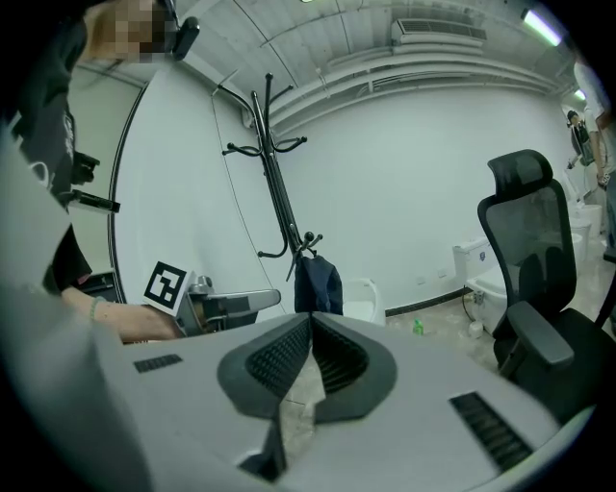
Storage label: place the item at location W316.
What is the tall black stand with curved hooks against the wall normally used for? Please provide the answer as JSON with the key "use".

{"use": "hanging coats, hats and other garments"}

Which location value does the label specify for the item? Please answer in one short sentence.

The label specifies location W316.

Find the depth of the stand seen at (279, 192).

~1.4ft.

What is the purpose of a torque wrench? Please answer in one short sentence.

A torque wrench is used to tighten a fastener to a specified torque.

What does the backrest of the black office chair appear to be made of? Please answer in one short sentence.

The backrest appears to be made of mesh fabric stretched over a plastic frame.

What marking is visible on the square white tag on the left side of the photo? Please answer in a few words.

A black-and-white fiducial marker pattern.

